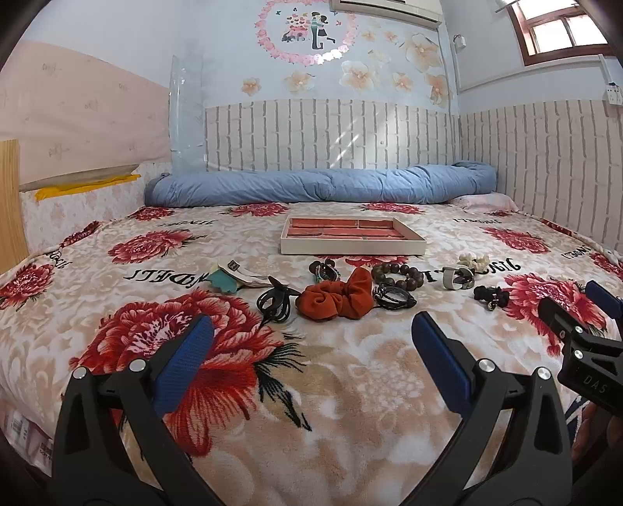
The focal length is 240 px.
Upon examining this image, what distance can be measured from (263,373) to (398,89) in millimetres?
1791

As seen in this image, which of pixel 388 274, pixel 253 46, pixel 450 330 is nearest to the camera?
pixel 450 330

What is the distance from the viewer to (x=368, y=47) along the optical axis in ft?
3.991

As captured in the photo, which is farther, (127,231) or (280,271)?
(127,231)

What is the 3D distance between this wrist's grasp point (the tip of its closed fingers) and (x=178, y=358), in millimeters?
76

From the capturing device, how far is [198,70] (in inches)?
47.49

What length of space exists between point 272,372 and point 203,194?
43.06 inches

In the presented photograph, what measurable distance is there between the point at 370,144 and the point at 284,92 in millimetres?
669

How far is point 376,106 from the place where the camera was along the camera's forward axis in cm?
138.1

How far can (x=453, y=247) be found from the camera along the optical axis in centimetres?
54.6

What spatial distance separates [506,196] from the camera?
1.014 m

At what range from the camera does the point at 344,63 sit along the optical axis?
126.8 cm

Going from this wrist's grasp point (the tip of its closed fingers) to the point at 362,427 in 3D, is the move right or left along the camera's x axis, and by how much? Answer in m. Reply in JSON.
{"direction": "right", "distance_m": 0.041}

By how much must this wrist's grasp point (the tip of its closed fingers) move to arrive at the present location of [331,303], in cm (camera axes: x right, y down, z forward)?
(2.4, 3.2, 15.6)

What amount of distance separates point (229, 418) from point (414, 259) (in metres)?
0.471

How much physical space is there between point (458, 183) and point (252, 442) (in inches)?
53.33

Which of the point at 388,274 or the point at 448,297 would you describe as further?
the point at 388,274

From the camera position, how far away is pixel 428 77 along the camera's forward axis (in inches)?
50.72

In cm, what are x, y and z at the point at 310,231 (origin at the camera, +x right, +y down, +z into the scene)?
(-0.1, -4.8, 68.0)

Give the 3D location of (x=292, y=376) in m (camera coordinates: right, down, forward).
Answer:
(-0.018, 0.120, 0.202)

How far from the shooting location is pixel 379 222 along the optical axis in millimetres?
735

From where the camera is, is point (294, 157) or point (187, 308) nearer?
point (187, 308)

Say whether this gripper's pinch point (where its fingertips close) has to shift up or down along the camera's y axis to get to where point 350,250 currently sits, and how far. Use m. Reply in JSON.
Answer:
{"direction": "up", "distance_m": 0.030}

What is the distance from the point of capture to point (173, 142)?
1.332 m

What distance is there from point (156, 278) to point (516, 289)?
2.195ft

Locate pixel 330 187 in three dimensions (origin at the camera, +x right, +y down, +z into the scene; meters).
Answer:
(0.093, -0.293, 1.132)

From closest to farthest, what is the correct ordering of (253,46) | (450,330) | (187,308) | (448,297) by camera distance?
(450,330) < (187,308) < (448,297) < (253,46)
